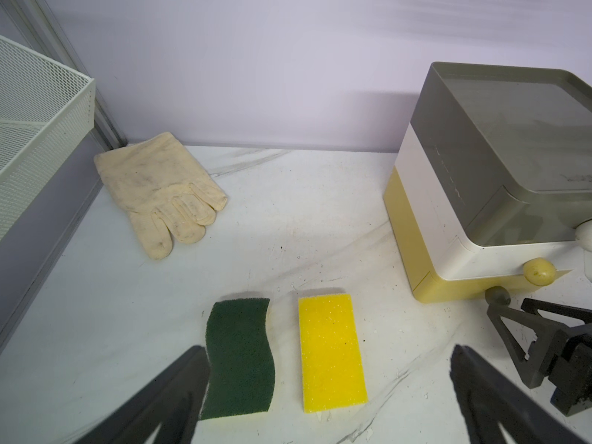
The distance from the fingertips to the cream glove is 443 millimetres.
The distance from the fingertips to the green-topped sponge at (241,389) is 221 millimetres.
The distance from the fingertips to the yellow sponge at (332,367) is 213 millimetres.
